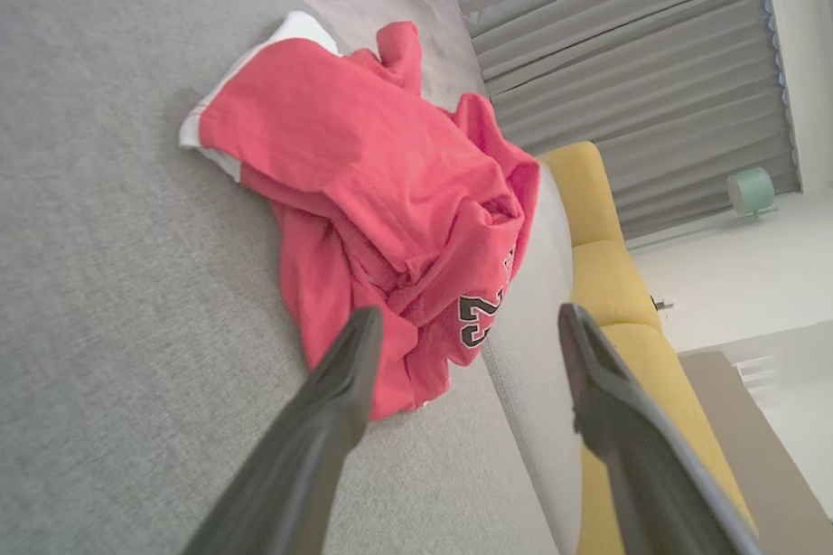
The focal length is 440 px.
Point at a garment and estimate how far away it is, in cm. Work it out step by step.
Location: (395, 180)
Opposite edges: (246, 55), (486, 335)
Apparent size = √((486 − 246)² + (335 − 55)²) = 369 px
Physical size ≈ 16.9 cm
Depth = focal length × physical size ÷ apparent size = 440 × 16.9 ÷ 369 = 20.2 cm
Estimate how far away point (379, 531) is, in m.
0.222
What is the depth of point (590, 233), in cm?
284.5
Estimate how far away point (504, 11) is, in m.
3.264
